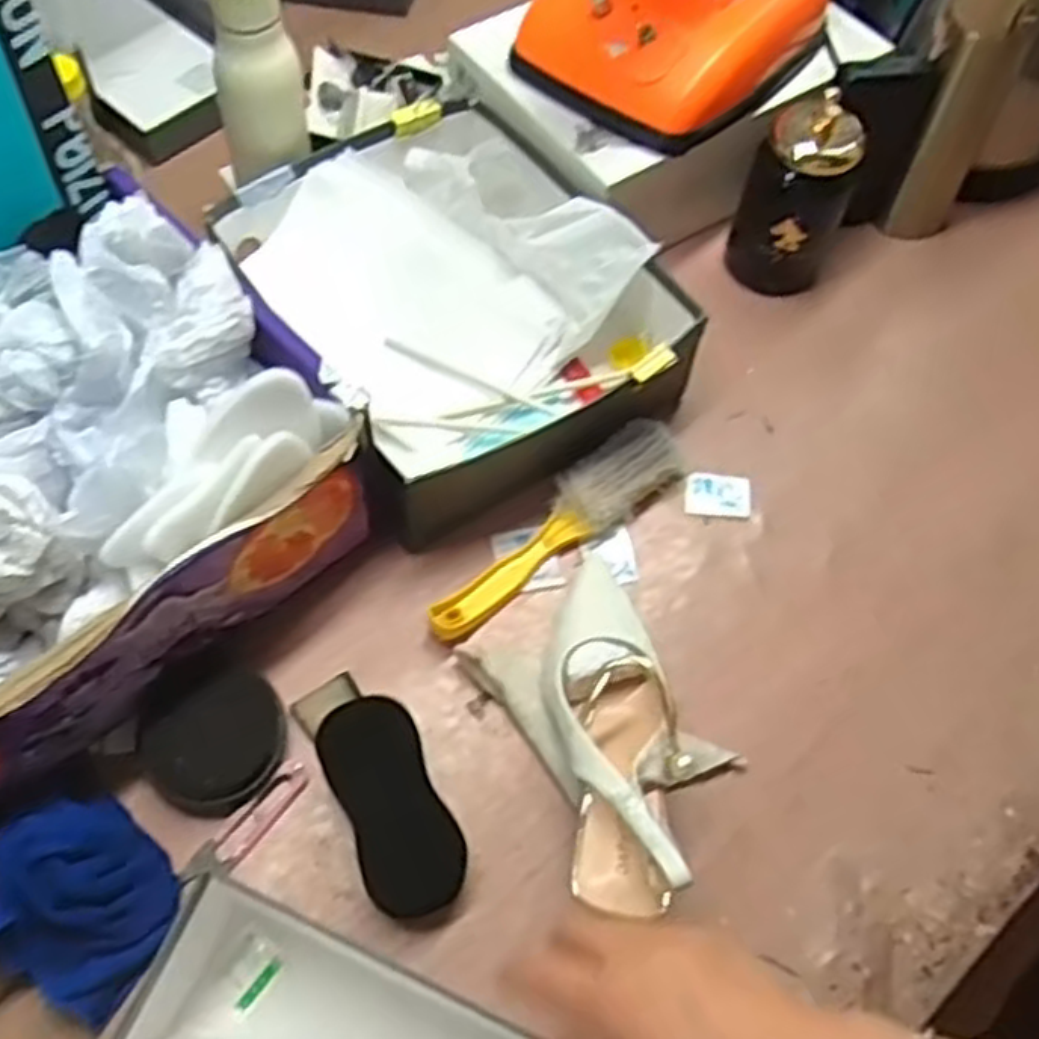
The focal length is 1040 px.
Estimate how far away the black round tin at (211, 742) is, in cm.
65.7
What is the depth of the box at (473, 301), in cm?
80.0
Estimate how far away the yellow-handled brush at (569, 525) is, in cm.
73.1
